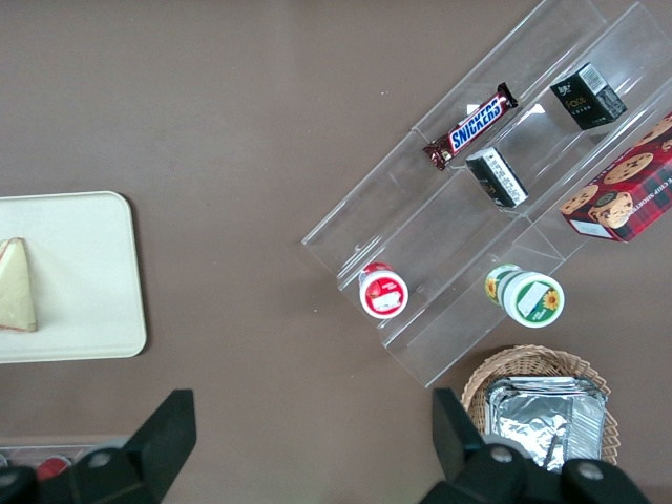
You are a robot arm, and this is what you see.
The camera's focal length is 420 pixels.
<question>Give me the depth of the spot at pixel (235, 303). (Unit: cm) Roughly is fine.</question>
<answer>64 cm</answer>
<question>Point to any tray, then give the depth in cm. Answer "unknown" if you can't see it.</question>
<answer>(88, 273), 63 cm</answer>
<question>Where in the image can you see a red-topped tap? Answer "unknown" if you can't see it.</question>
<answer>unknown</answer>
